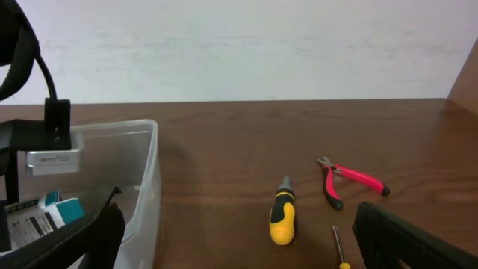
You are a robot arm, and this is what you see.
Depth-wise, along the approach, the yellow-handled screwdriver located at (282, 211) lies in front of the fingers by 14.1cm.
For alignment with the yellow-handled screwdriver located at (282, 211), the direction of travel is right.
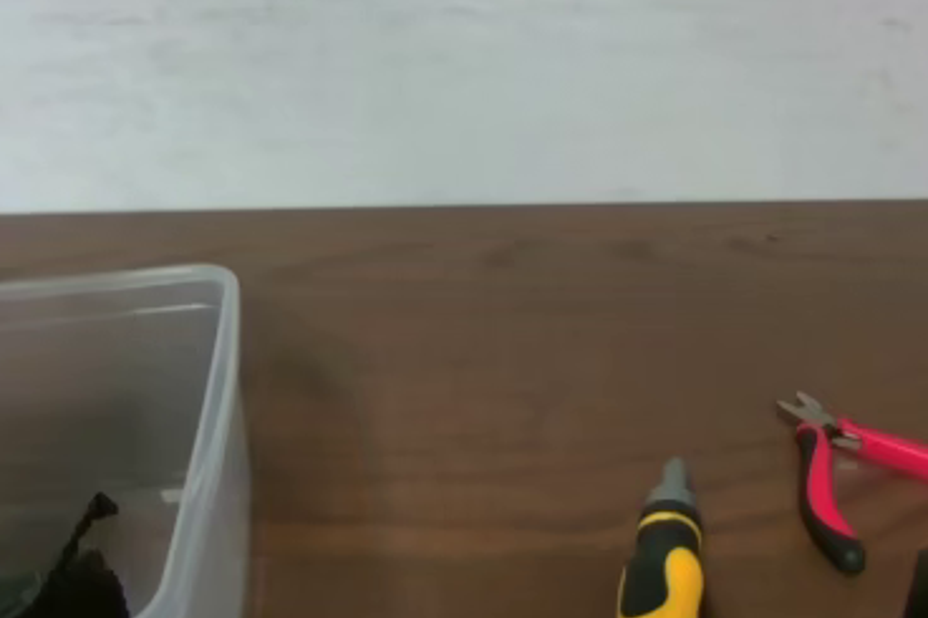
Depth-wise, along the approach, the yellow-handled screwdriver located at (661, 578) lies in front of the fingers by 14.0cm.
For alignment with the yellow-handled screwdriver located at (661, 578), the direction of travel is right.
